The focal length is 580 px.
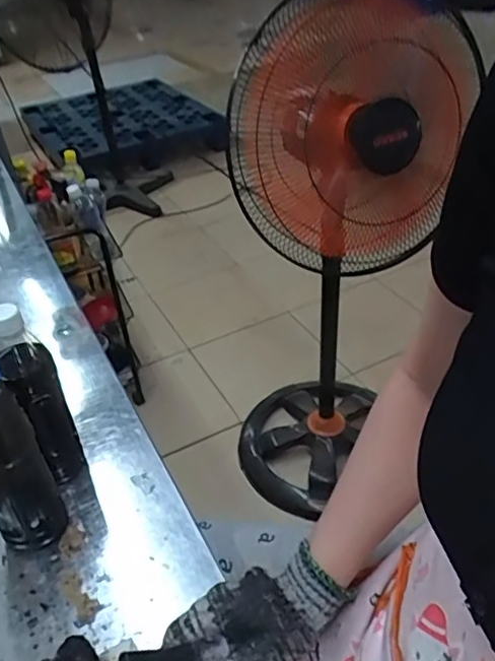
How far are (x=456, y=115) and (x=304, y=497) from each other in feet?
2.974

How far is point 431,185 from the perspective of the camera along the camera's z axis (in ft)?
3.201

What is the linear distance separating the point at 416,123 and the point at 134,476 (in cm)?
70.0

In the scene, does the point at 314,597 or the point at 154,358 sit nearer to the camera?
the point at 314,597

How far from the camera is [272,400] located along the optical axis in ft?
5.354

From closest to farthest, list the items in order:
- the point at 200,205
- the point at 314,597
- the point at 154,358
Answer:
the point at 314,597, the point at 154,358, the point at 200,205

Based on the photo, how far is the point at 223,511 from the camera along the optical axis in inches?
54.22

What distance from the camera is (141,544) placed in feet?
1.821

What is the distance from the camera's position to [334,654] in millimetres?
470

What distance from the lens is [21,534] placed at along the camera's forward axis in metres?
0.542

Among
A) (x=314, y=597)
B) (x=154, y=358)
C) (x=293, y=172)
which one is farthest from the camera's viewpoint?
(x=154, y=358)

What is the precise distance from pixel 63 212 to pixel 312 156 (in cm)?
71.2

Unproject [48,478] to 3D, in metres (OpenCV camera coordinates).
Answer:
(-0.190, 0.141, 0.546)

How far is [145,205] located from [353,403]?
1.512m

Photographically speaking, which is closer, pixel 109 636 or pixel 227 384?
pixel 109 636

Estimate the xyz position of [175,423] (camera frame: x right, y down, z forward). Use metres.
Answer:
(-0.219, 0.286, 1.761)

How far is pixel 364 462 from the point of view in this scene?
456 millimetres

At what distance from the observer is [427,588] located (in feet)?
1.232

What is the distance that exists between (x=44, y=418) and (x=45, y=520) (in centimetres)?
9.6

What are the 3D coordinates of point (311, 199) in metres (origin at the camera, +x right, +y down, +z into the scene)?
(0.122, -0.247, 1.092)

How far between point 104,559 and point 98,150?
251.3 centimetres

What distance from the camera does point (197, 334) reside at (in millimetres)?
1956

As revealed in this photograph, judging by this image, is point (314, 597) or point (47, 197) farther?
point (47, 197)
